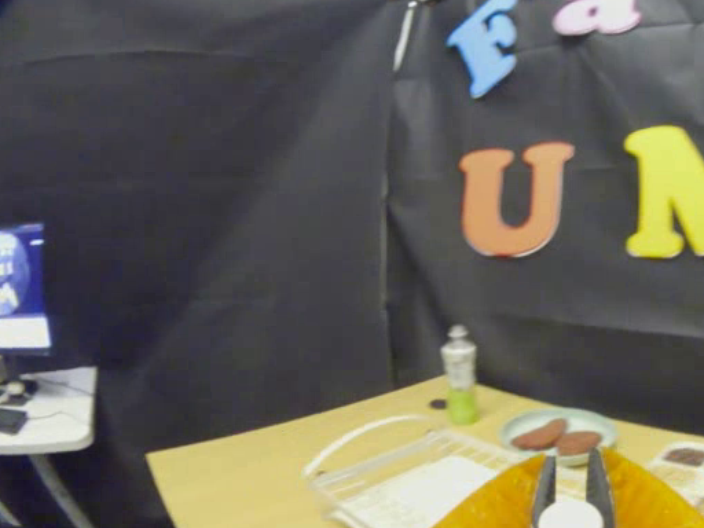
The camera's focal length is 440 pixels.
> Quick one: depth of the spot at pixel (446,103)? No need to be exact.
Looks like 47 inches.
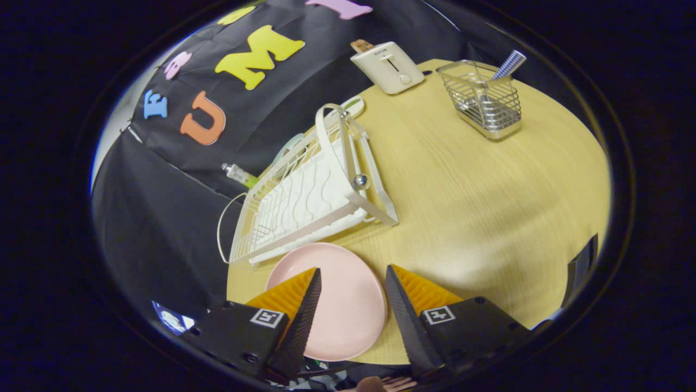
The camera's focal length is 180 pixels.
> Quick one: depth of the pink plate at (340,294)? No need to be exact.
Looks like 7 inches.
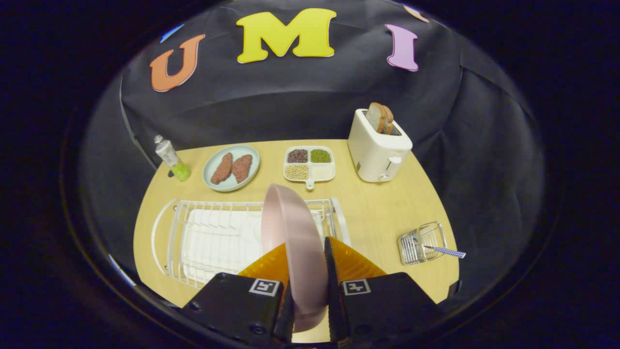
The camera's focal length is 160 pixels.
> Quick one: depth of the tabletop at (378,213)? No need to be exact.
Looks like 16 inches.
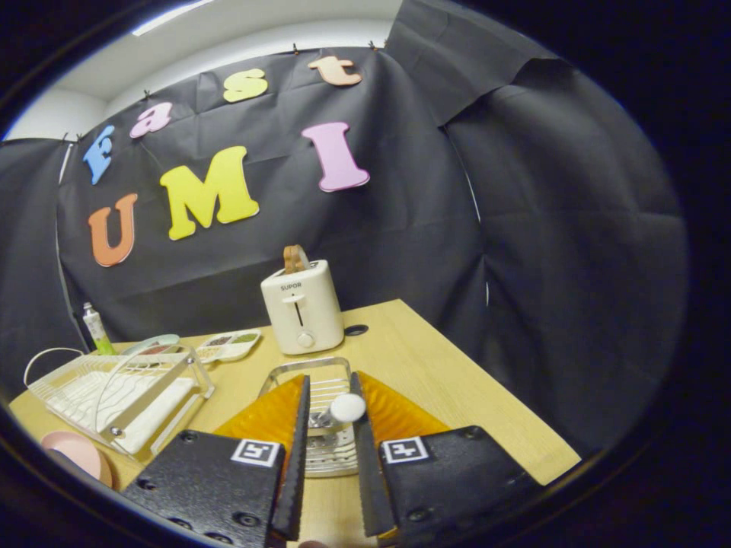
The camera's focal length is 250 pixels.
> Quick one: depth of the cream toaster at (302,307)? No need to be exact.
Looks like 15 inches.
